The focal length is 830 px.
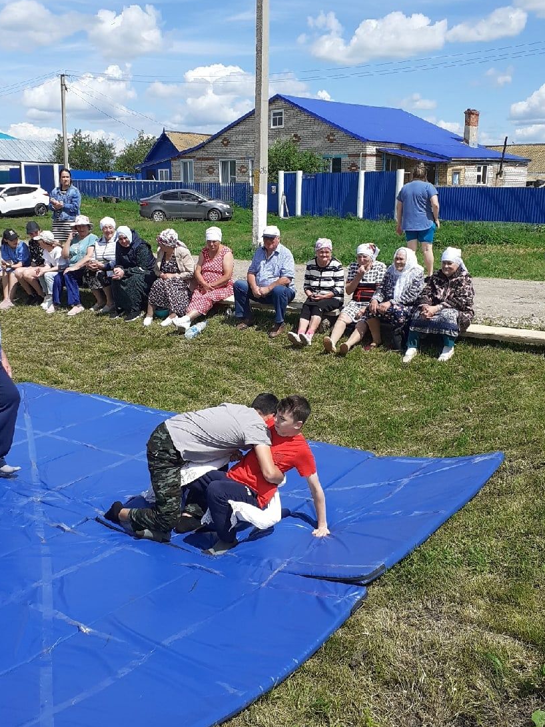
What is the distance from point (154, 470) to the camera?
485cm

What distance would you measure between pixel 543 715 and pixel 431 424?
13.2ft

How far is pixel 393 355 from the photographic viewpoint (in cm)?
856

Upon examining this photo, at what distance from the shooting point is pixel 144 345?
32.3 feet

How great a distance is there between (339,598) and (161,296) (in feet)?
22.1

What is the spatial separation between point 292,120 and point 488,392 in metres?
30.0

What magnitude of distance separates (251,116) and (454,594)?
33.6 m

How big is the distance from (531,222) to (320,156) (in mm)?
12544

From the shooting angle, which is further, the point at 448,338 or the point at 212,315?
the point at 212,315

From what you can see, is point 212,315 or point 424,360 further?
point 212,315

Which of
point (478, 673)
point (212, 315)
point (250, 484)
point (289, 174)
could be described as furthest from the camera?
point (289, 174)

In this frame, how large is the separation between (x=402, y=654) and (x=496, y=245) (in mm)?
16115

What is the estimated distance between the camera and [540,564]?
464cm

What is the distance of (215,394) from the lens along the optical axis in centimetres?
842

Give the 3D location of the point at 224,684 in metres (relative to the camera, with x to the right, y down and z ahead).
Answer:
(-0.20, 1.35, 3.45)

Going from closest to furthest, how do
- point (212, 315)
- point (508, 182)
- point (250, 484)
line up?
1. point (250, 484)
2. point (212, 315)
3. point (508, 182)

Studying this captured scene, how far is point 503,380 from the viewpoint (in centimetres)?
767

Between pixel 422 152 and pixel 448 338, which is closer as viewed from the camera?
pixel 448 338

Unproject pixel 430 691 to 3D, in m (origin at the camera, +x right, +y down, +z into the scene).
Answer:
(0.69, 1.44, 3.66)

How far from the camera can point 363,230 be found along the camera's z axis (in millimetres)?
21000

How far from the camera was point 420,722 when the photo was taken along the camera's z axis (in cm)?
348

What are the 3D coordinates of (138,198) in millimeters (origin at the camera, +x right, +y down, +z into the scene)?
(-5708, -6991, 35062)

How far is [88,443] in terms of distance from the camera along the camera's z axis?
22.0 ft
